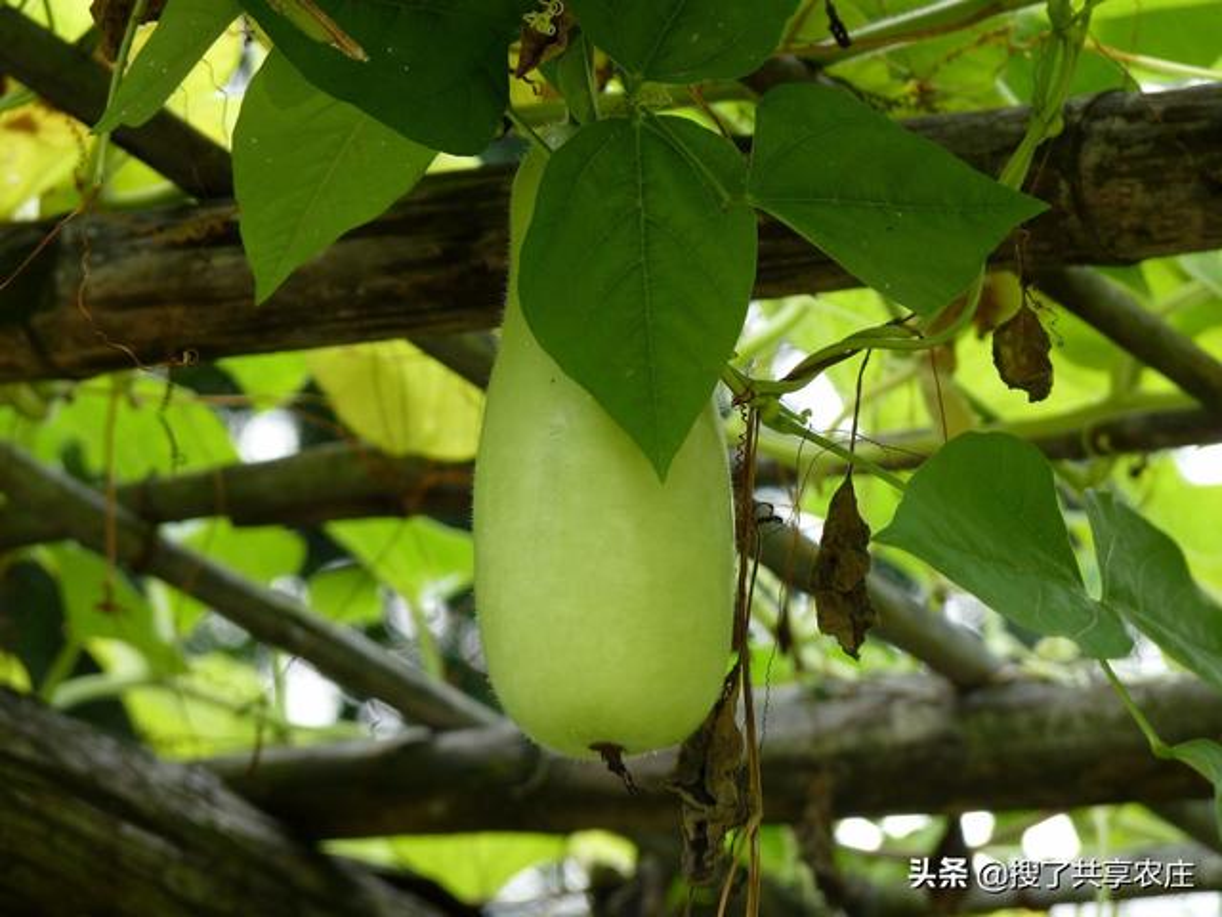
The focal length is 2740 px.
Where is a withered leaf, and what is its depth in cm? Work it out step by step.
Location: (713, 786)
Endpoints: (697, 883), (736, 667)
Size in the image = √((736 - 697)² + (883 - 667)²) = 219 px
Real size ≈ 9.8 cm
Depth = focal length × real size / size in the image = 2740 × 9.8 / 219 = 122.6 cm
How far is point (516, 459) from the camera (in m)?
1.103
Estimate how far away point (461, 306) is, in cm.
147.9
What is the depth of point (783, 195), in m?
1.093
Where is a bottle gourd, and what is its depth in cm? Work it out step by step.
Location: (594, 553)
Endpoints: (520, 169), (640, 747)
Size in the image = √((640 - 520)² + (747 - 169)²) = 590 px
Real size ≈ 23.5 cm
Depth = focal length × real size / size in the image = 2740 × 23.5 / 590 = 109.1 cm
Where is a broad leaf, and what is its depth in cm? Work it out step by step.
Location: (640, 272)
Endpoints: (636, 123), (659, 474)
Size in the image = √((659 - 636)² + (474 - 123)²) = 352 px
Real size ≈ 13.9 cm
Depth = focal length × real size / size in the image = 2740 × 13.9 / 352 = 108.2 cm
